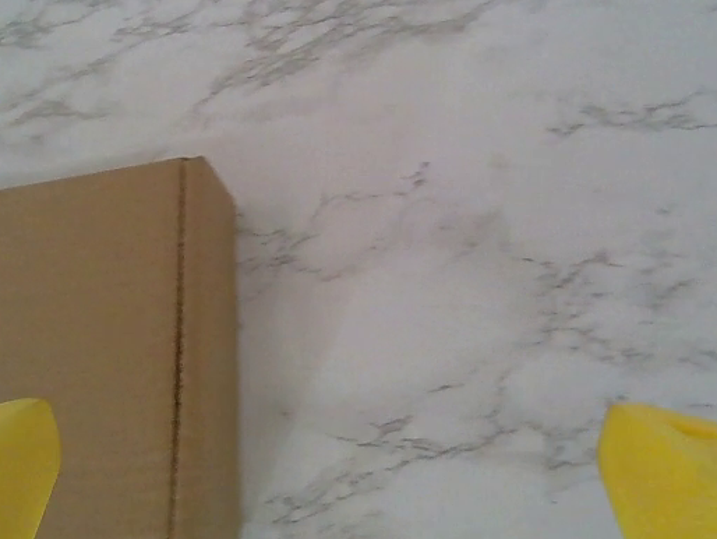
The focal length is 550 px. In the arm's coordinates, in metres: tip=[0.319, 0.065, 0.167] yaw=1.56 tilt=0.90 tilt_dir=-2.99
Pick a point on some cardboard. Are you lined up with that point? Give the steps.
Cardboard: pixel (78, 292)
Going straight down, the gripper lands at: (401, 463)
Offset right in the picture ≈ -0.128 m
Offset up in the picture ≈ 0.064 m
Picture right, in the arm's axes = (cos(yaw), sin(yaw)) = (cos(1.56), sin(1.56)) = (0.011, 1.000)
Picture up, in the arm's axes = (-sin(yaw), cos(yaw)) = (-1.000, 0.011)
Move = offset right * picture right + offset up * picture up = -0.128 * (0.011, 1.000) + 0.064 * (-1.000, 0.011) = (-0.065, -0.127) m
Goal = tip + move = (0.319, 0.065) + (-0.065, -0.127) = (0.254, -0.062) m
Length of the move = sqrt((-0.065)^2 + (-0.127)^2) = 0.143 m
Lined up (within 0.02 m)? 0.143 >= 0.02, so no
